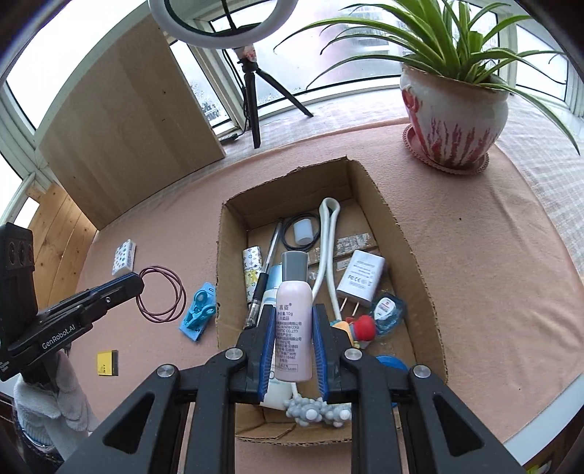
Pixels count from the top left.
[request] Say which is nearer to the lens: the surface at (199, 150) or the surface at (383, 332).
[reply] the surface at (383, 332)
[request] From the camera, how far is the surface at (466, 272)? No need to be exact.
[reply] approximately 19 cm
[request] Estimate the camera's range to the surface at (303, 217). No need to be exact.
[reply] approximately 28 cm
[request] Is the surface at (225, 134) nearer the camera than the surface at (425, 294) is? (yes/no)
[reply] no
